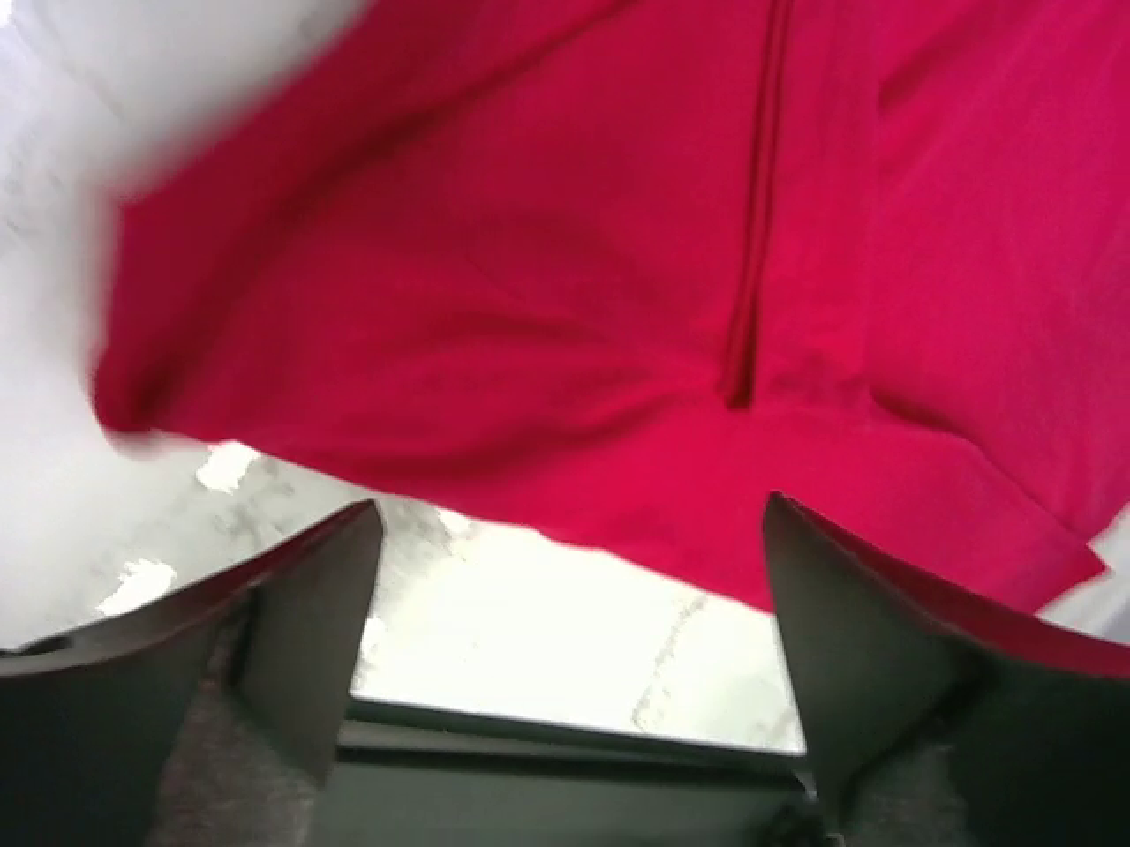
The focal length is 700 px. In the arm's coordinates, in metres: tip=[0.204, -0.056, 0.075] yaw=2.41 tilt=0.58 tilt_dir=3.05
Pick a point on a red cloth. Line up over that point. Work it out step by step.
Red cloth: pixel (594, 272)
Where the gripper would land: (465, 390)
Gap right in the picture ≈ 0.040 m
Gap up in the picture ≈ 0.029 m
Picture right, in the arm's axes = (cos(yaw), sin(yaw)) = (cos(2.41), sin(2.41)) = (-0.744, 0.668)
Picture up, in the arm's axes = (-sin(yaw), cos(yaw)) = (-0.668, -0.744)
Move = gap right × picture right + gap up × picture up = 0.040 × (-0.744, 0.668) + 0.029 × (-0.668, -0.744) = (-0.049, 0.005) m
Target = tip + move = (0.204, -0.056) + (-0.049, 0.005) = (0.155, -0.051) m
Length of the move = √((-0.049)² + 0.005²) = 0.049 m
Lined up to begin with (within 0.02 m)? 0.049 ≥ 0.02, so no
